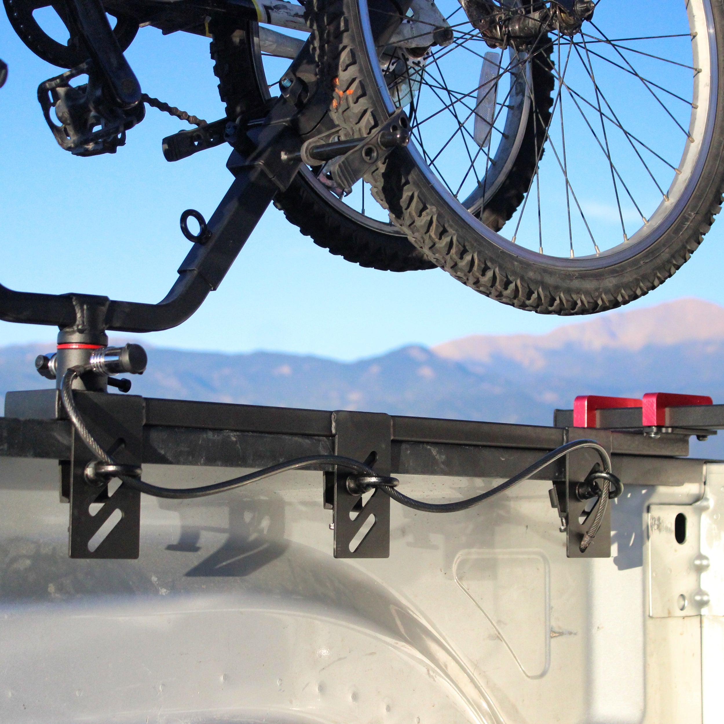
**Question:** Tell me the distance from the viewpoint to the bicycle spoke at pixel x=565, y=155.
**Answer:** ~1.77 meters.

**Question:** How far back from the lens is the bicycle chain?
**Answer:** ~1.56 meters.

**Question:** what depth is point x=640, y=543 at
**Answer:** ~1.49 meters.

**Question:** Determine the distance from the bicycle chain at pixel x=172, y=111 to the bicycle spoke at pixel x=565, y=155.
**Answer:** ~0.52 meters.

